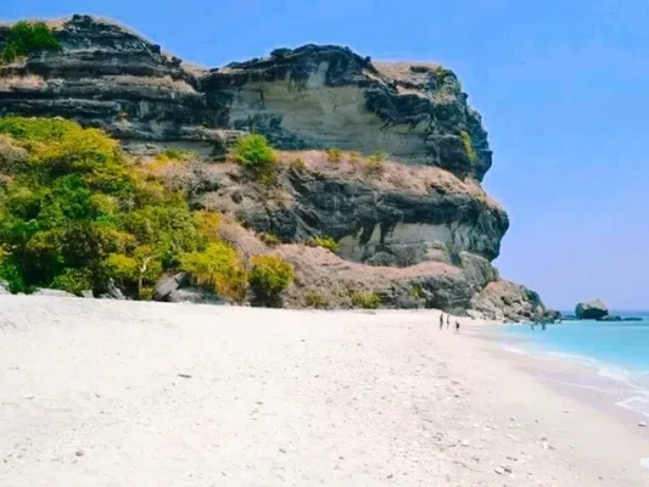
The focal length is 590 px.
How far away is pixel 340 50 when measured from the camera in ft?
201

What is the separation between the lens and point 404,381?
45.0 feet

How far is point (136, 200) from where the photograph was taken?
135 feet

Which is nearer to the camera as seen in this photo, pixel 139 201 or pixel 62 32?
pixel 139 201

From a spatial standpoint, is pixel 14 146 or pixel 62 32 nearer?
pixel 14 146

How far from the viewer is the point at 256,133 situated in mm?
59474

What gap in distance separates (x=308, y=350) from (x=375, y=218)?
132 ft

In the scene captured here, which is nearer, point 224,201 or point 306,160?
point 224,201

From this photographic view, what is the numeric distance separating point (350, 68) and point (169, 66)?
18.3 meters

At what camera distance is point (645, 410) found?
1350cm

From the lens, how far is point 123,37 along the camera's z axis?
58233mm

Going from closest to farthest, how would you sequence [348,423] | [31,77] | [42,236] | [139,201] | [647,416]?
[348,423], [647,416], [42,236], [139,201], [31,77]

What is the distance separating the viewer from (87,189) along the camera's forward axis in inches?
1502

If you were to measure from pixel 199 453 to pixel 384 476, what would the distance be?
223cm

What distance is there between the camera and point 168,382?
1039cm

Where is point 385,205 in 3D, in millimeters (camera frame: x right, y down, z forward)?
(5933, -3736, 57154)

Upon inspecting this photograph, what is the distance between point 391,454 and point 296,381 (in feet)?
14.3

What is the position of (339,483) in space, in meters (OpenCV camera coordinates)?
(0.16, 2.70, 6.60)

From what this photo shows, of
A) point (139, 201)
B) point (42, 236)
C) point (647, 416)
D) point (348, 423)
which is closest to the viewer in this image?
point (348, 423)

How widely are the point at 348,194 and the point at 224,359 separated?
4394 centimetres

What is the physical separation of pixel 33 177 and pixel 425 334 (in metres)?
28.2

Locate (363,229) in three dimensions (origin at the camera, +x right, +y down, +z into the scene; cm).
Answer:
(372, -134, 5607)

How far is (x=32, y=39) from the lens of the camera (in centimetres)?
5650
